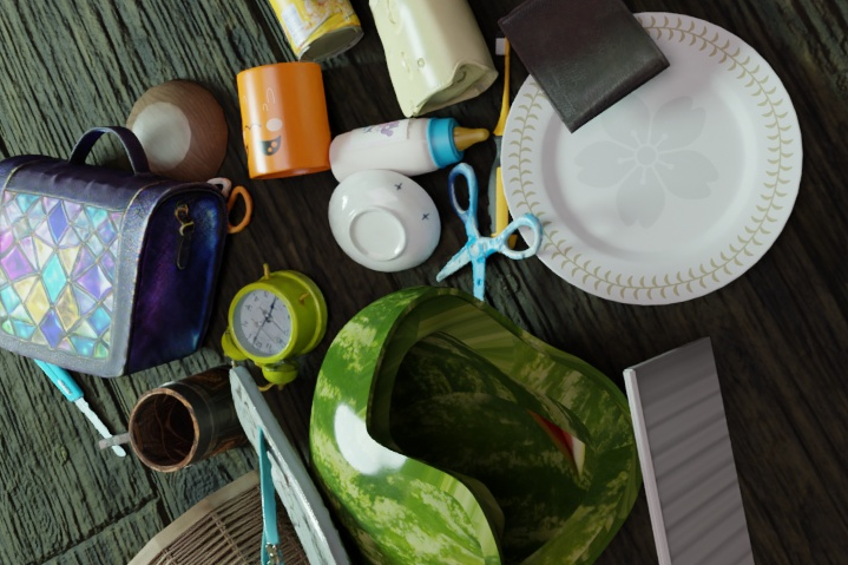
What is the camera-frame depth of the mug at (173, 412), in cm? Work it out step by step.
Edges: (100, 447), (231, 395)
True size across the view ≈ 13.1 cm
Size in pixels = √((231 - 100)² + (447 - 395)²) = 141 px
Focal length ≈ 1080 px
Depth = focal length × true size / size in pixels = 1080 × 13.1 / 141 = 100.3 cm
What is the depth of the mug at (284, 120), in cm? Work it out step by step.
Edges: (275, 63), (292, 176)
True size across the view ≈ 10.7 cm
Size in pixels = √((292 - 275)² + (176 - 63)²) = 114 px
Depth = focal length × true size / size in pixels = 1080 × 10.7 / 114 = 101.4 cm
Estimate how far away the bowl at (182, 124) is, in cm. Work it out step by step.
Edges: (125, 125), (227, 125)
True size across the view ≈ 10.1 cm
Size in pixels = 227 - 125 = 102 px
Depth = focal length × true size / size in pixels = 1080 × 10.1 / 102 = 106.9 cm
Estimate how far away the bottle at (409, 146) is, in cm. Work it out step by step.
Edges: (328, 152), (489, 139)
True size across the view ≈ 14.3 cm
Size in pixels = √((489 - 328)² + (152 - 139)²) = 162 px
Depth = focal length × true size / size in pixels = 1080 × 14.3 / 162 = 95.3 cm
